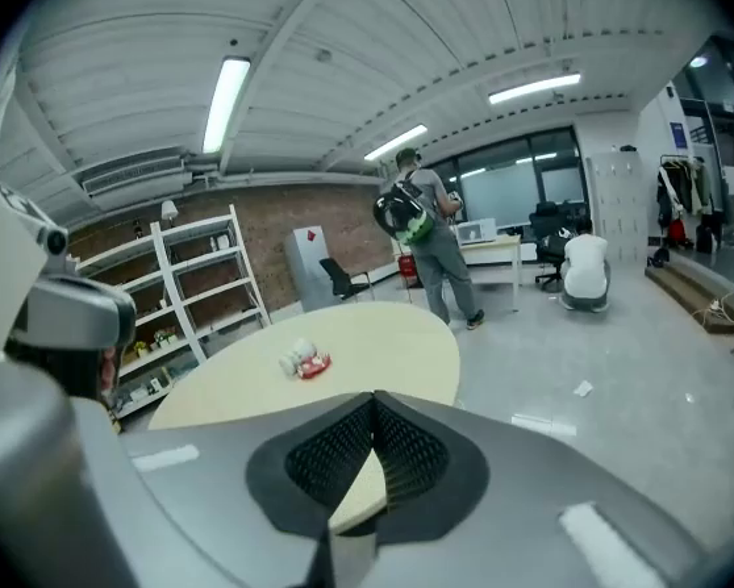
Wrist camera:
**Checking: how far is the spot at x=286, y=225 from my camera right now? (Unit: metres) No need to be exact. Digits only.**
3.4

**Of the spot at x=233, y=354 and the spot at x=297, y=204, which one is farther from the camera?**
spot at x=297, y=204

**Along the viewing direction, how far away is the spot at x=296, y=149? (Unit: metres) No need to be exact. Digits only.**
2.8

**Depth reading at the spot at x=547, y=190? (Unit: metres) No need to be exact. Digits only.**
2.7

